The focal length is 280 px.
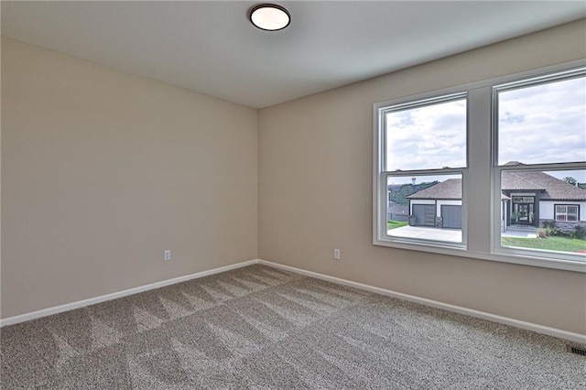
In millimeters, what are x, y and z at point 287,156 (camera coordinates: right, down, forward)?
(-75, -581, 4223)

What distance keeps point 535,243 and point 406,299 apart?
4.21ft

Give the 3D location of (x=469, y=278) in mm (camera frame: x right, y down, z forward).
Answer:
(1693, 805, 2717)

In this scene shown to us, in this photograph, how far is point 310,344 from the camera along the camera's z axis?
220cm

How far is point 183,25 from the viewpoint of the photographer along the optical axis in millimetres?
2297

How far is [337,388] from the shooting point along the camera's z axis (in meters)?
1.72

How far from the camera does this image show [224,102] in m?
4.16

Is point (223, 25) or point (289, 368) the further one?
point (223, 25)

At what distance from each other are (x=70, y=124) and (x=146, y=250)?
1539 mm

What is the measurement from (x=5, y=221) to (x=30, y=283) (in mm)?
604

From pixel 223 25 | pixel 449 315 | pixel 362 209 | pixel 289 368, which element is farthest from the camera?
pixel 362 209

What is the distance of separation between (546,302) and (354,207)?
1.93m

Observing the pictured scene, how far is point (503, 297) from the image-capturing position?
2.54m

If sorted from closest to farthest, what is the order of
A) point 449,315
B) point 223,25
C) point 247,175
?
point 223,25, point 449,315, point 247,175

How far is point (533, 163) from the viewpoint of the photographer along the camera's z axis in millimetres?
2463

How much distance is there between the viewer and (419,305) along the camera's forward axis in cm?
296

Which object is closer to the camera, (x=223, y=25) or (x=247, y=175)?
(x=223, y=25)

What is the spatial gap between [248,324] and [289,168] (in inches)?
90.9

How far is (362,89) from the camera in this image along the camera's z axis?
3.44 meters

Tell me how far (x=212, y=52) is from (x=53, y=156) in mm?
1822

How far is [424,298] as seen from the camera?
298 cm

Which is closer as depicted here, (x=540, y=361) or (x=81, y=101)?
(x=540, y=361)

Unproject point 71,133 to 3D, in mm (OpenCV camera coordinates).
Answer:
(-2199, -615, 2812)
